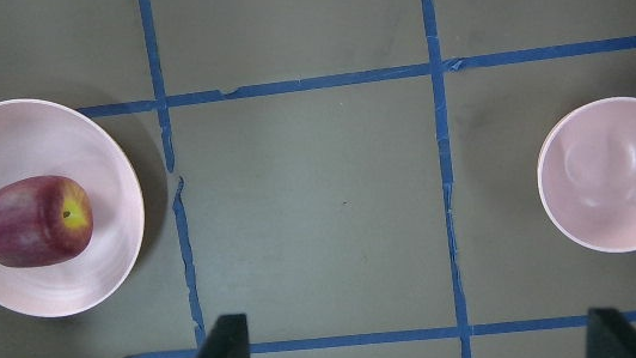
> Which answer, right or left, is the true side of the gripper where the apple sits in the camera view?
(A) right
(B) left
B
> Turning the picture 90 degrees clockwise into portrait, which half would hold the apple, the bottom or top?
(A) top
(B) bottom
A
